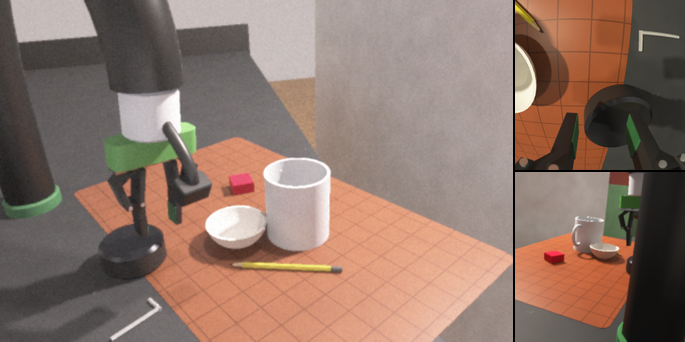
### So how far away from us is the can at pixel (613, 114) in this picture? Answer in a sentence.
The scene depth at the can at pixel (613, 114) is 11.4 centimetres.

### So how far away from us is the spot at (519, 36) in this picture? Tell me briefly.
The scene depth at the spot at (519, 36) is 9.7 centimetres.

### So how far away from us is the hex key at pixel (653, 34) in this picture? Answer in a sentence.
The scene depth at the hex key at pixel (653, 34) is 11.4 centimetres.

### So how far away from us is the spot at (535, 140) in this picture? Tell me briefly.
The scene depth at the spot at (535, 140) is 16.9 centimetres.

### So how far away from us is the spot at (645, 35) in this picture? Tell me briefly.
The scene depth at the spot at (645, 35) is 11.8 centimetres.

